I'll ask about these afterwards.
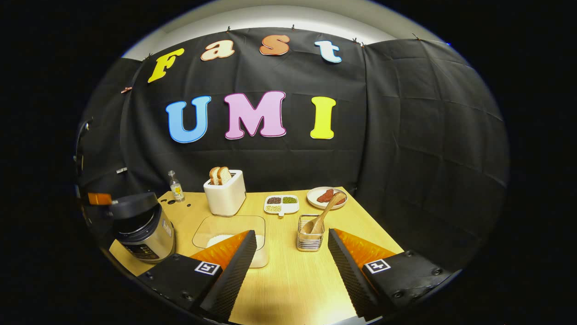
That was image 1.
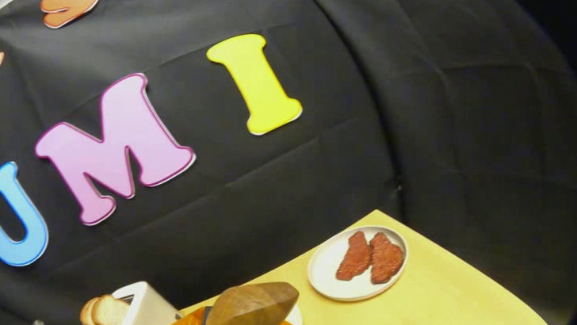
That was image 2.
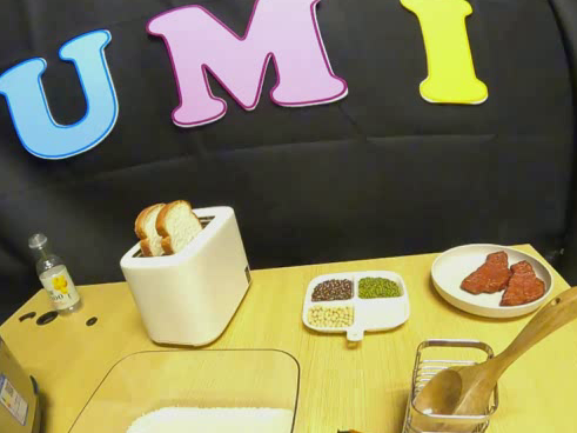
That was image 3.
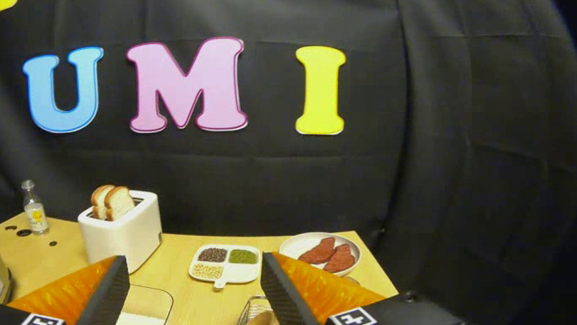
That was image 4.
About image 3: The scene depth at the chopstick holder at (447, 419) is 25 cm.
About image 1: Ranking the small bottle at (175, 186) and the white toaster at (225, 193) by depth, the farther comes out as the small bottle.
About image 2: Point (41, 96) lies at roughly 40 cm from the camera.
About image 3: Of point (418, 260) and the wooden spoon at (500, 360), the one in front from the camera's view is the wooden spoon at (500, 360).
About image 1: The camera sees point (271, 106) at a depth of 80 cm.
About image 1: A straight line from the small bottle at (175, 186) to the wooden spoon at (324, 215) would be 74 cm long.
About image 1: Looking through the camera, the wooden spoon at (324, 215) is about 39 cm away.
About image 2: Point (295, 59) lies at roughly 72 cm from the camera.
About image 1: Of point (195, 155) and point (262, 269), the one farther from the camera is point (195, 155).
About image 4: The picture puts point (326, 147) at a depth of 90 cm.
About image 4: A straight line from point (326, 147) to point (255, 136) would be 25 cm long.
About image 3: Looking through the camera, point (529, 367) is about 36 cm away.
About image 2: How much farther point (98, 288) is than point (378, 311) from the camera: 13 cm.
